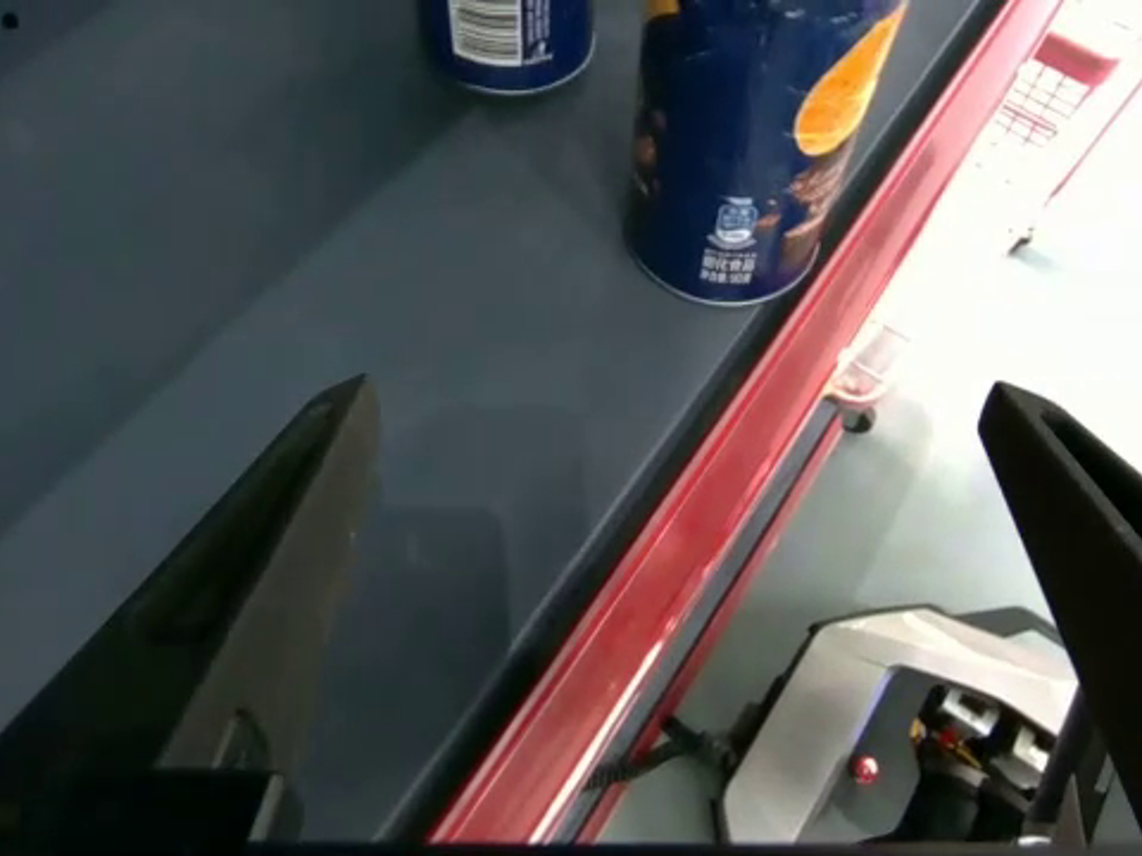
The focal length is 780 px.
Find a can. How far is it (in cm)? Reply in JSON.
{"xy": [757, 67], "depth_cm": 18.5}
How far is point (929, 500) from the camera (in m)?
1.252
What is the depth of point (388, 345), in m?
0.246
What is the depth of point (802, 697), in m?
0.931
